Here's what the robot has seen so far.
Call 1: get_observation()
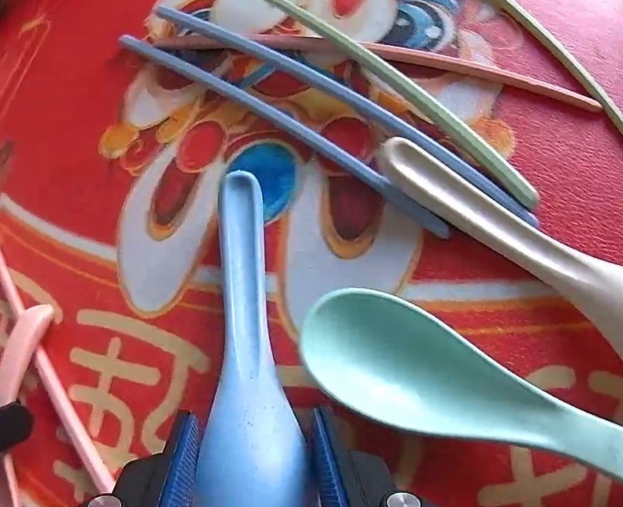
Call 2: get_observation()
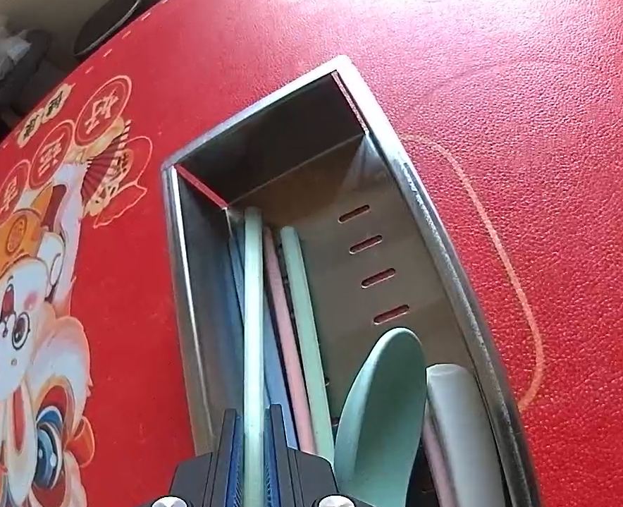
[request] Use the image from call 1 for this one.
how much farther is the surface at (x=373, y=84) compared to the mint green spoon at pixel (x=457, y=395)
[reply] 5.8 cm.
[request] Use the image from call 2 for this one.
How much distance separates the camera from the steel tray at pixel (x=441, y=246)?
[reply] 12.1 cm.
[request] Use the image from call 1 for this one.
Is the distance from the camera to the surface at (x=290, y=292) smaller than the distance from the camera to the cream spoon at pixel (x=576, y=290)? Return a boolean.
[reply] False
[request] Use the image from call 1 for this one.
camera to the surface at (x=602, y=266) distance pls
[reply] 11.7 cm.
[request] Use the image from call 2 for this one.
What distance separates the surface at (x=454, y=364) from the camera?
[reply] 14.3 cm.
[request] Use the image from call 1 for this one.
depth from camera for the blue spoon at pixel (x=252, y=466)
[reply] 10.2 cm.
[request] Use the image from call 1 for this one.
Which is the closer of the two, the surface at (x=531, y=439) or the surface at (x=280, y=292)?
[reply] The surface at (x=531, y=439).
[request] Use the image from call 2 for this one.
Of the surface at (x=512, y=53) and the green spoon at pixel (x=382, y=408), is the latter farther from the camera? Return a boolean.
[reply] False
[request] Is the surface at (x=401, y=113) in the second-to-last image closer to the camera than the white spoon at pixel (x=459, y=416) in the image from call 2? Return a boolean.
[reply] False
